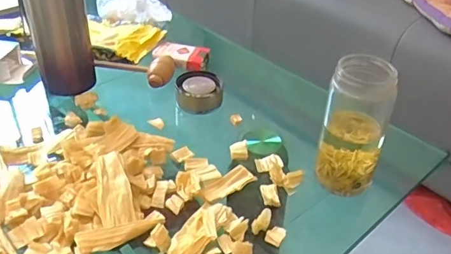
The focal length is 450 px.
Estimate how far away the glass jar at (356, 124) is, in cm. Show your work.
Edges: (372, 55), (337, 194)
True size ~ 16.1 cm
Apparent size = sqrt((372 - 337)**2 + (194 - 55)**2) = 143 px
Depth = focal length * true size / apparent size = 450 * 16.1 / 143 = 50.7 cm
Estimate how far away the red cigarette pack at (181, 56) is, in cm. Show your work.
Edges: (152, 52), (208, 60)
True size ~ 9.4 cm
Apparent size = sqrt((208 - 152)**2 + (60 - 52)**2) = 57 px
Depth = focal length * true size / apparent size = 450 * 9.4 / 57 = 74.2 cm
